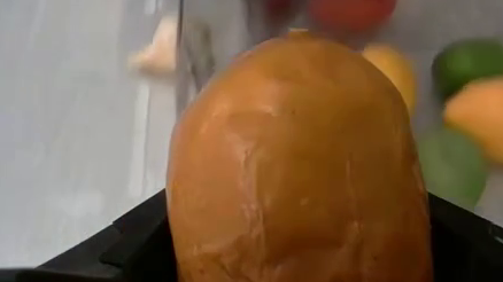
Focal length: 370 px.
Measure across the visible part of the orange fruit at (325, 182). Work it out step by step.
Actual span ≈ 5.2 cm
Opposite edges: (168, 182), (423, 182)
Span in pixels = 423 − 168 = 255 px
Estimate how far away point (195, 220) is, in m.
0.068
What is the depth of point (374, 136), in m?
0.070
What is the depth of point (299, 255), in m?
0.063
